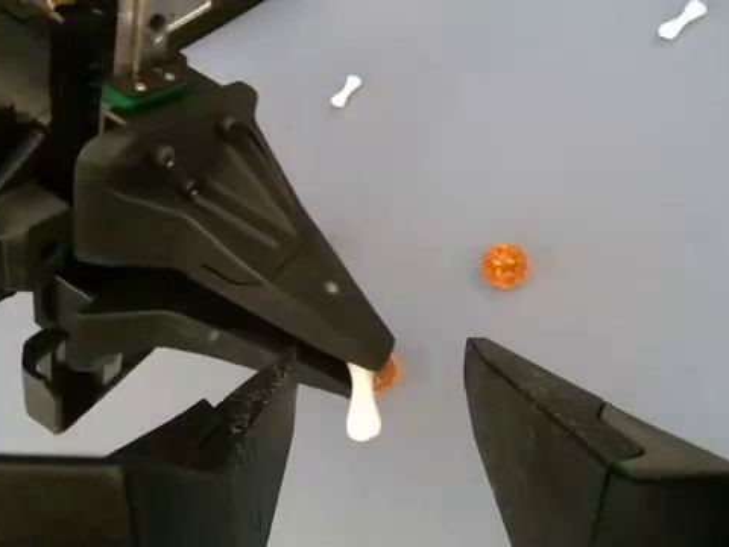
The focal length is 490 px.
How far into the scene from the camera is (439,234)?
28.0cm

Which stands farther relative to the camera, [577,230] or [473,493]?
[577,230]

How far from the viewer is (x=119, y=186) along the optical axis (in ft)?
0.297

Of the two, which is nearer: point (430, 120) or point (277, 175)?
point (277, 175)

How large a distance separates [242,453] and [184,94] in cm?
8.2

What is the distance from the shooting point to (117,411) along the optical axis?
11.78 inches

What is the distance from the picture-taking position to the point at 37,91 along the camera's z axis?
10.1 centimetres

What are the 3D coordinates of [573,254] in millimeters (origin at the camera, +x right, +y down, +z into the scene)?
(104, -9, 256)

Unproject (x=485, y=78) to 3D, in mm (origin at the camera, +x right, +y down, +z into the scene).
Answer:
(74, -121, 311)

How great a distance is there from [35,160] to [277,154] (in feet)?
0.804

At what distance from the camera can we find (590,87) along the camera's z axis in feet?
0.944

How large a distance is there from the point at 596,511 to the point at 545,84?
0.924 ft

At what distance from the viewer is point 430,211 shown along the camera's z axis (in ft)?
0.943

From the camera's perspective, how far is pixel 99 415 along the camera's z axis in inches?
11.88

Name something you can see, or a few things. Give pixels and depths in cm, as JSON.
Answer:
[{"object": "orange pumpkin", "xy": [503, 265], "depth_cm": 25.5}]

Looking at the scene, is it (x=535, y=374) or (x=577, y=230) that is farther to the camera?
(x=577, y=230)

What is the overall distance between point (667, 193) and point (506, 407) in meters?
0.218

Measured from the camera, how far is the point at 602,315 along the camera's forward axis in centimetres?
24.2
